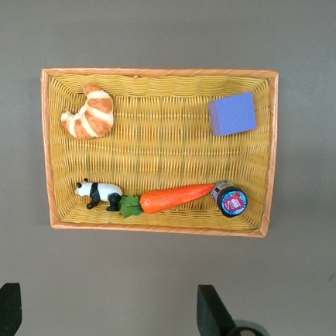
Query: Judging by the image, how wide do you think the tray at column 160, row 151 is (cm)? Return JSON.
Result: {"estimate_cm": 27.8}
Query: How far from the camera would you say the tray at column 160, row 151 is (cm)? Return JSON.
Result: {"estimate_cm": 57.6}
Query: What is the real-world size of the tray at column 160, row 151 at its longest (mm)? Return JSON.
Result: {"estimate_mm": 397}
